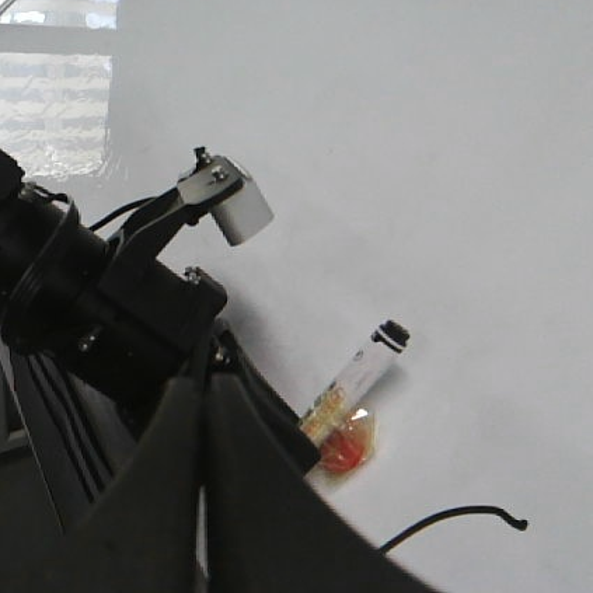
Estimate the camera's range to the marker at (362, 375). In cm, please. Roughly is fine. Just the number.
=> 34
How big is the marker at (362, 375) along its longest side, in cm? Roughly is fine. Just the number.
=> 7
